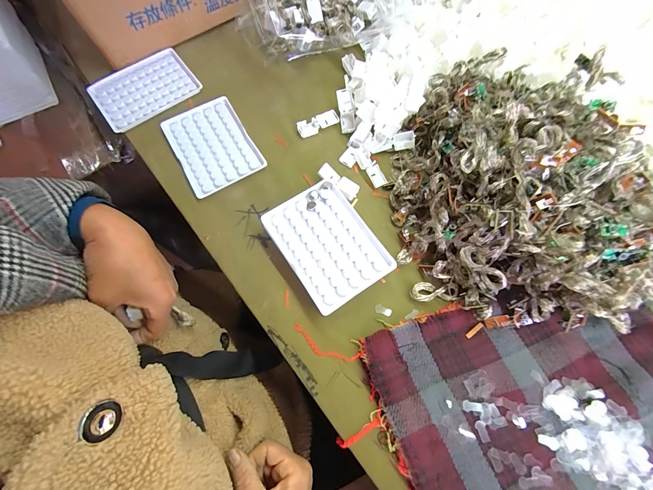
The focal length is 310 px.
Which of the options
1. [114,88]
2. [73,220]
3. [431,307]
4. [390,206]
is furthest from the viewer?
[114,88]

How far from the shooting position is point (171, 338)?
1.131 ft

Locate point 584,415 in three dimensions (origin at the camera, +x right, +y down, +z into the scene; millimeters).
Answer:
(240, 159, 287)

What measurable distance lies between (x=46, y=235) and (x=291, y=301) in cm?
22.7

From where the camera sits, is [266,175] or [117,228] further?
[266,175]

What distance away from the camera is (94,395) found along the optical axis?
0.19 meters

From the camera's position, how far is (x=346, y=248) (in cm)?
33.6

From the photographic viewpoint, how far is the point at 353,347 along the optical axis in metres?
0.32

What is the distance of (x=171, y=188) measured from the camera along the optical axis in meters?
0.38

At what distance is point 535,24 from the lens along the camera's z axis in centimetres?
37.6

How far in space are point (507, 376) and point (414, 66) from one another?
1.242 feet

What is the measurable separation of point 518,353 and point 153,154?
484 millimetres

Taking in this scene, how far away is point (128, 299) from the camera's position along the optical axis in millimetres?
292

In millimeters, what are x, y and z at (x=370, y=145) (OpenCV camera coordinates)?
(56, -127, 393)

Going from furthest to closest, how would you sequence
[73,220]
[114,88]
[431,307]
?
1. [114,88]
2. [431,307]
3. [73,220]

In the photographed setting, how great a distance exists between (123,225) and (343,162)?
25.3 centimetres

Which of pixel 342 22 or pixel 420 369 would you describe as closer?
pixel 420 369

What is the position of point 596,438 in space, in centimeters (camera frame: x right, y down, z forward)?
(24.7, 17.7, 28.2)

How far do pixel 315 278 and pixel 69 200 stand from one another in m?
0.24

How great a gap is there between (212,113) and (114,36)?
158 millimetres

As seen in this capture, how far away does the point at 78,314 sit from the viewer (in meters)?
0.25

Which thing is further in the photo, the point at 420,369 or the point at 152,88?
the point at 152,88

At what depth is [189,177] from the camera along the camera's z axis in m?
0.38
